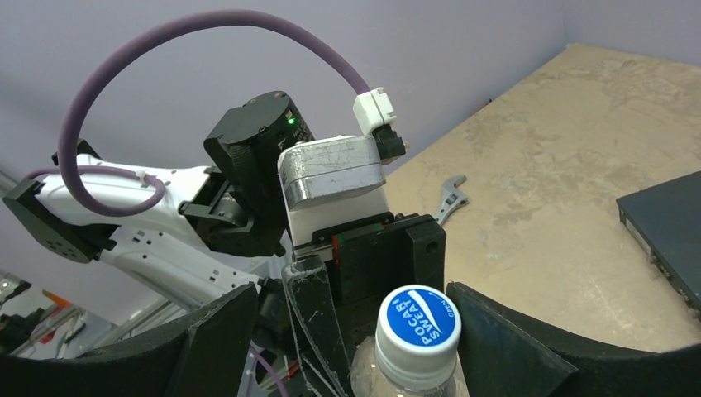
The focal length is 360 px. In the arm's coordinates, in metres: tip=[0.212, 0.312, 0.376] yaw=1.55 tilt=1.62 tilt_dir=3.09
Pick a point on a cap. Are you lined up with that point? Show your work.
Cap: at (419, 326)
Where the gripper would land, going straight down: below the image
Error right in the image ≈ 0.027 m
Error up in the image ≈ -0.024 m (measured parallel to the ground, though from here the point appears above the landing spot)
Image right, in the arm's axes = (cos(yaw), sin(yaw)) = (cos(1.55), sin(1.55)) = (0.021, 1.000)
Image up, in the arm's axes = (-sin(yaw), cos(yaw)) = (-1.000, 0.021)
Move = error right × image right + error up × image up = 0.027 × (0.021, 1.000) + (-0.024) × (-1.000, 0.021) = (0.025, 0.026) m
Goal = tip + move = (0.212, 0.312) + (0.025, 0.026) = (0.237, 0.338) m
Length of the move = √(0.025² + 0.026²) = 0.036 m
Lined up (within 0.02 m)? 0.036 ≥ 0.02, so no
